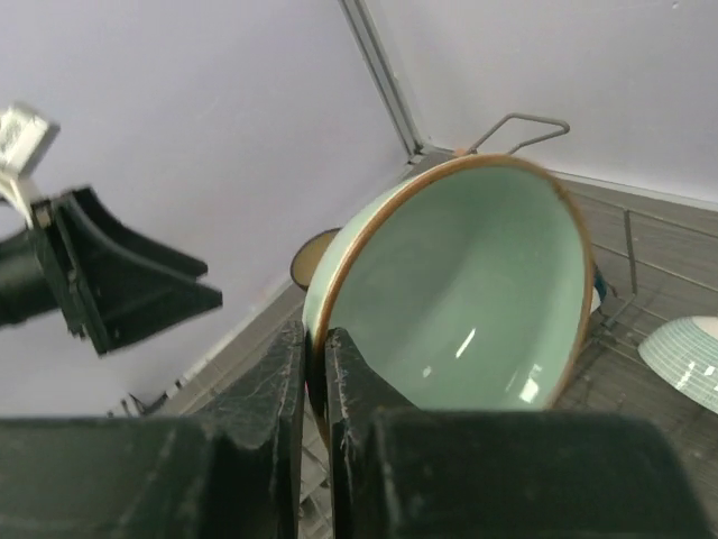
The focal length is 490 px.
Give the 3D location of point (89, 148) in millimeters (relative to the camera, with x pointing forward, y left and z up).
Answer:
(666, 386, 172)

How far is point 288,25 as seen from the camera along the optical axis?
0.781 meters

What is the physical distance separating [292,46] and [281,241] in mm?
340

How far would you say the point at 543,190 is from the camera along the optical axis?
172 millimetres

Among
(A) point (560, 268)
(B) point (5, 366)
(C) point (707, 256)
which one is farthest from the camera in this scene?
(B) point (5, 366)

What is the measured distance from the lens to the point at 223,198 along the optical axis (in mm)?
817

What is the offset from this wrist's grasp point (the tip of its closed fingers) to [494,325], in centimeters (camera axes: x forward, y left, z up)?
(5.8, -7.0, -0.3)

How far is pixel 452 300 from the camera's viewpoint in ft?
0.672

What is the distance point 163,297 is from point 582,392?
0.431 m

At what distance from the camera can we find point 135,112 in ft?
2.252

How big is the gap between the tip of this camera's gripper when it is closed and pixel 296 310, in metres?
0.661

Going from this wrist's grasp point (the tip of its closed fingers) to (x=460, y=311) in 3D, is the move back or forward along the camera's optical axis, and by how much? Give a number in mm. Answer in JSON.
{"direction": "forward", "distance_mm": 58}

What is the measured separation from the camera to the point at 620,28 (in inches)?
21.94

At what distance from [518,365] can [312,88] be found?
748mm

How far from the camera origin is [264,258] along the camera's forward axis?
35.68 inches

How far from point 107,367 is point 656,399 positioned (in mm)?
780

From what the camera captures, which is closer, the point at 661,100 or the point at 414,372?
the point at 414,372

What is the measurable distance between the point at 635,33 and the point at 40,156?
593mm

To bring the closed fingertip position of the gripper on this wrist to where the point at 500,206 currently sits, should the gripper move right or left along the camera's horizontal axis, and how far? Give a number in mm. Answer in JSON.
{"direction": "right", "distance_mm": 65}

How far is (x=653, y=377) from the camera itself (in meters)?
0.499

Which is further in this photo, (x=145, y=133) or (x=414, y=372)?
(x=145, y=133)

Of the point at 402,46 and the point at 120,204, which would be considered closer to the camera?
the point at 120,204

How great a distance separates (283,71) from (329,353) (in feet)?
2.560

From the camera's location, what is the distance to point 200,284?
32.9cm

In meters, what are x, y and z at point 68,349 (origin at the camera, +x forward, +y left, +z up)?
(0.743, 0.466, -0.129)

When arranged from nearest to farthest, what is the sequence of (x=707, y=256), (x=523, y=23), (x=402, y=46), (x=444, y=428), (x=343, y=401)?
(x=444, y=428)
(x=343, y=401)
(x=707, y=256)
(x=523, y=23)
(x=402, y=46)

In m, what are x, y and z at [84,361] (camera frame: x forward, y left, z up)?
(0.765, 0.453, -0.151)
